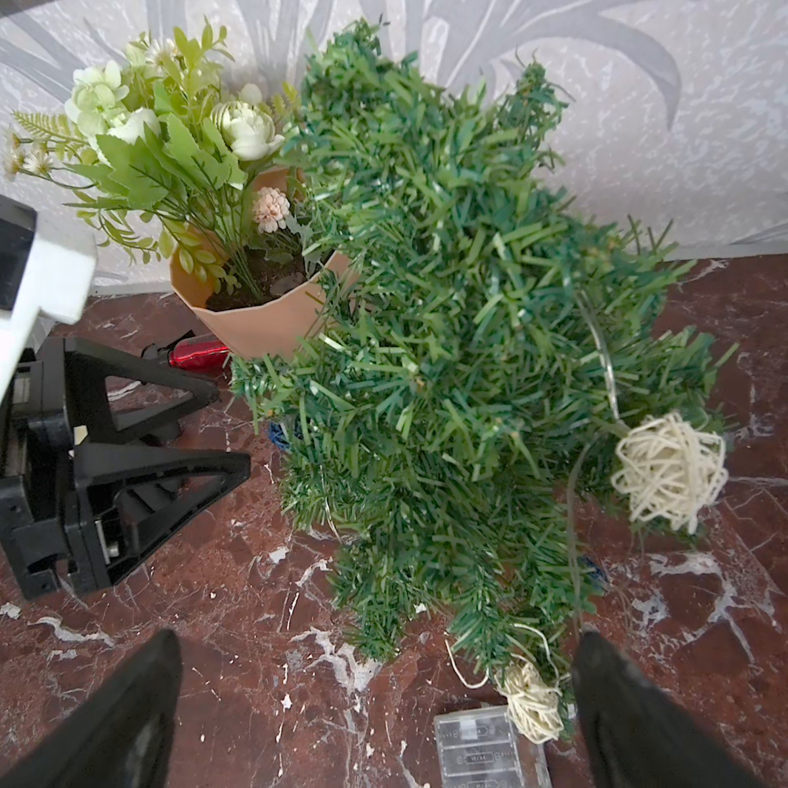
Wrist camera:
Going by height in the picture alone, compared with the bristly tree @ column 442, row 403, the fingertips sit lower.
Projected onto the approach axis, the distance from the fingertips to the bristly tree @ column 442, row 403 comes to 2.8 inches.
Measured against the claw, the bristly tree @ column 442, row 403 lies right.
